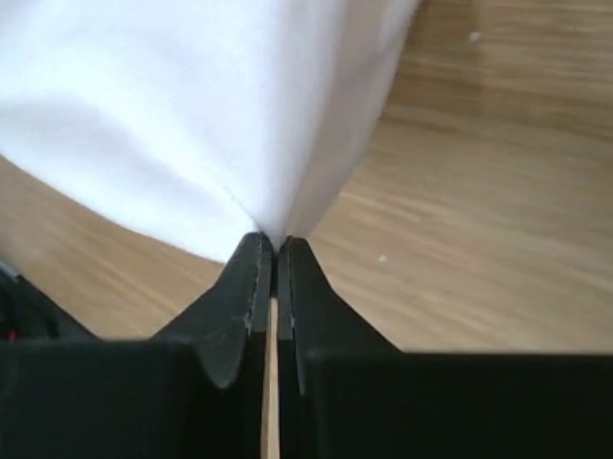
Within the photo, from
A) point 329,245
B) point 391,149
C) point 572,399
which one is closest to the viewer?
point 572,399

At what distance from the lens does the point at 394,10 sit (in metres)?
0.17

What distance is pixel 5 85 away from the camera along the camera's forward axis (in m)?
0.26

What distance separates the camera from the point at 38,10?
244mm

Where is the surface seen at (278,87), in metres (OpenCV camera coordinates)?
(-0.007, -0.036, 0.162)

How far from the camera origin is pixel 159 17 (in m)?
0.20

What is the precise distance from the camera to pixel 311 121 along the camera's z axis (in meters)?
0.16

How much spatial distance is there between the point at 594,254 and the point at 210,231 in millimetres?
98

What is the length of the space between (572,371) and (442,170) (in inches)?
6.16

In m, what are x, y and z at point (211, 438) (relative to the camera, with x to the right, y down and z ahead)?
(-0.007, 0.016, 0.051)

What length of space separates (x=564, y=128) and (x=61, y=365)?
0.485 feet

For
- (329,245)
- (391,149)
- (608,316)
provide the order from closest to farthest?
(608,316), (391,149), (329,245)

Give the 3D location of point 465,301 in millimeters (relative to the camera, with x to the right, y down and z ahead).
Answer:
(48, 22, 199)

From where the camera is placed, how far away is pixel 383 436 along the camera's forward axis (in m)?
0.03

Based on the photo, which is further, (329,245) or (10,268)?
(10,268)

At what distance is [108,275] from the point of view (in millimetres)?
393

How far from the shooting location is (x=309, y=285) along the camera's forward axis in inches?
4.23

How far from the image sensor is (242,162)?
16.5cm

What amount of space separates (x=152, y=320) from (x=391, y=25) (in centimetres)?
25.3

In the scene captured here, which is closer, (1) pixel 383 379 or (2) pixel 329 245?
(1) pixel 383 379

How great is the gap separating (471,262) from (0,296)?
462 mm

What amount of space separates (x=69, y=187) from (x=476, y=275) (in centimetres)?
13.8

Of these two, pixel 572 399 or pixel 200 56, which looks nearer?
pixel 572 399
